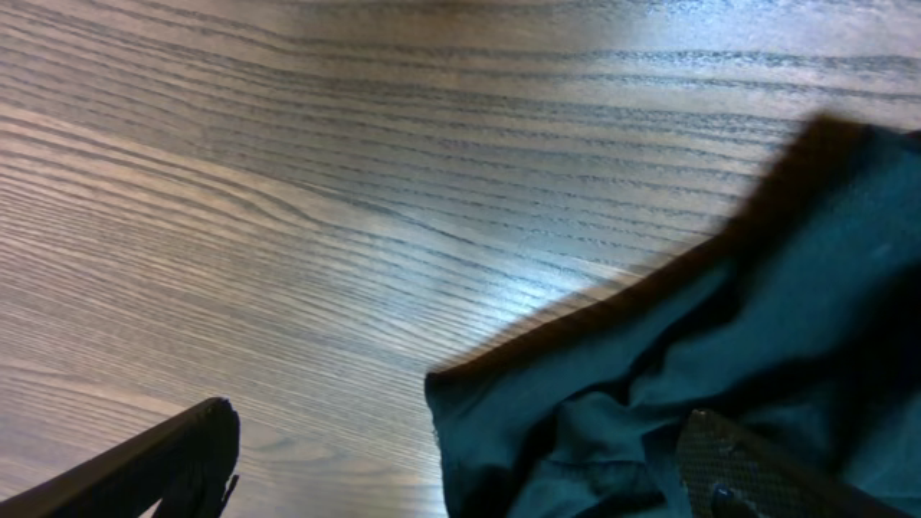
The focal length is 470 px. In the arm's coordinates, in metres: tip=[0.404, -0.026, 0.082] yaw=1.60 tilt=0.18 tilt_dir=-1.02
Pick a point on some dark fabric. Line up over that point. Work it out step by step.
Dark fabric: at (766, 333)
Going straight down, the gripper lands at: (500, 228)
Offset right in the image ≈ 0.096 m
Offset up in the image ≈ -0.028 m
Image right, in the arm's axes = (cos(yaw), sin(yaw)) = (cos(1.60), sin(1.60)) = (-0.029, 1.000)
Image up, in the arm's axes = (-sin(yaw), cos(yaw)) = (-1.000, -0.029)
Move = offset right × image right + offset up × image up = 0.096 × (-0.029, 1.000) + (-0.028) × (-1.000, -0.029) = (0.025, 0.097) m
Goal = tip + move = (0.404, -0.026) + (0.025, 0.097) = (0.429, 0.071) m
Length of the move = √(0.025² + 0.097²) = 0.100 m
Lined up before moving (within 0.02 m)? 0.100 ≥ 0.02, so no
